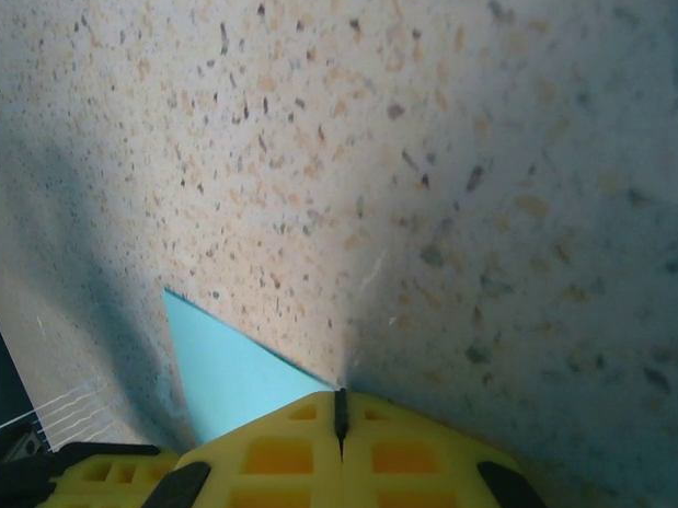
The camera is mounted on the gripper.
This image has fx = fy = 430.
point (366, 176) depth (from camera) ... 7 cm
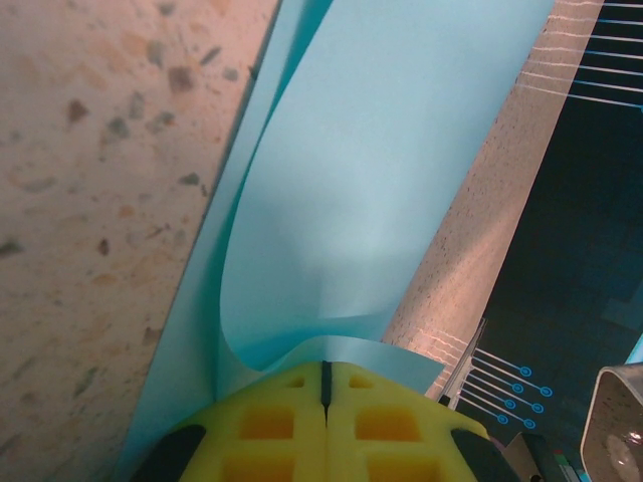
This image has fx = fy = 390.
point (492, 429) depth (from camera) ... 70 cm
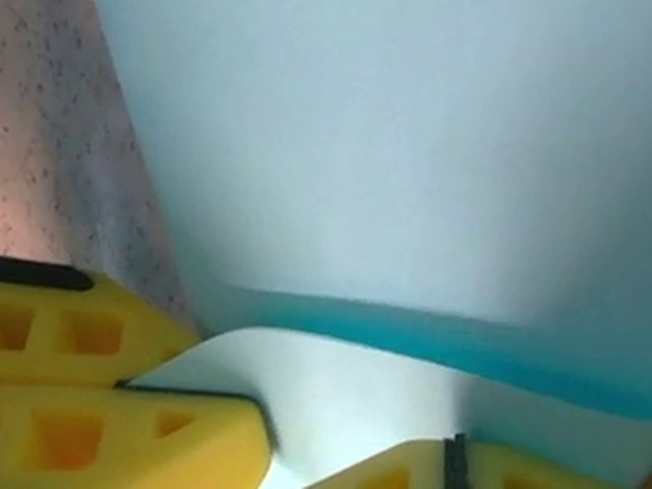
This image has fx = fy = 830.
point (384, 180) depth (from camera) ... 10 cm
